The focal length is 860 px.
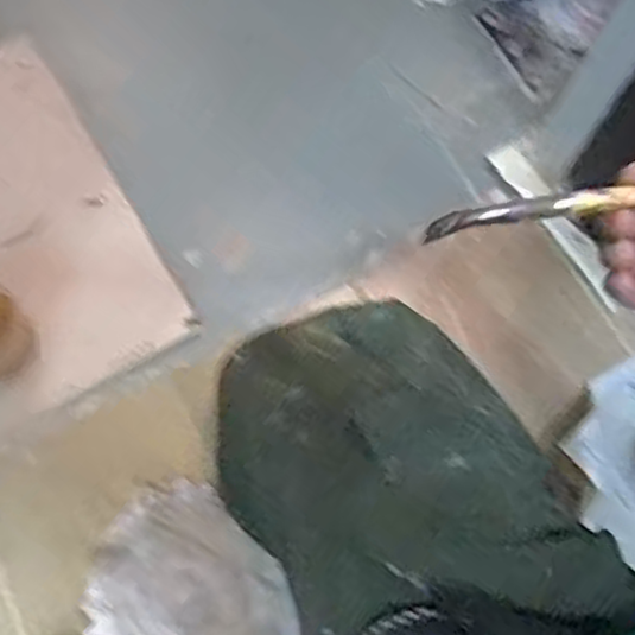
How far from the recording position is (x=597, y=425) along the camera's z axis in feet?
2.634

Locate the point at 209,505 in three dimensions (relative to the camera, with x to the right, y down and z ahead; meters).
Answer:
(-0.094, 0.163, 0.755)

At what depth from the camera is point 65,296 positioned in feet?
2.710

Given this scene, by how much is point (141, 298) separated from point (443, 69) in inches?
16.53

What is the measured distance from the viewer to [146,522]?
729 millimetres

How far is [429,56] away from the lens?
3.129 ft

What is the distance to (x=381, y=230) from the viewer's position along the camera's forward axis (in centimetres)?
90.7

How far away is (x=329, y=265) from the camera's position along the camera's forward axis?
0.890 meters

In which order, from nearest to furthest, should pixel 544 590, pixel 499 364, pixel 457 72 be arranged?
pixel 544 590 < pixel 499 364 < pixel 457 72

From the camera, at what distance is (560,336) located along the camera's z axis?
85.9cm

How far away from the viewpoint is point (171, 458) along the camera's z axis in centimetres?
78.0

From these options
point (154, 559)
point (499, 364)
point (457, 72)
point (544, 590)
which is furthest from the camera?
point (457, 72)

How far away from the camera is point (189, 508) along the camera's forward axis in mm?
746

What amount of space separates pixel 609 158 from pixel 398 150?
0.706ft

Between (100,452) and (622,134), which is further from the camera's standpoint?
(622,134)

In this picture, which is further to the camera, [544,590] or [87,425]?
[87,425]

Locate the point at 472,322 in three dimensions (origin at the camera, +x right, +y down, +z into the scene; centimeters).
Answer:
(15.4, 0.4, 86.7)

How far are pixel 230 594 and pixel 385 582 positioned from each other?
244 millimetres

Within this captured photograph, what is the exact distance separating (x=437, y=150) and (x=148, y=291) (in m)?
0.341

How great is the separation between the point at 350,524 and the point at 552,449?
0.932ft

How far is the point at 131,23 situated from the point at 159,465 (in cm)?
48.7

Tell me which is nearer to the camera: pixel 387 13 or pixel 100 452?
pixel 100 452

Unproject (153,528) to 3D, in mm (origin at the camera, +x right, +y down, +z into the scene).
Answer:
(-138, 178, 729)
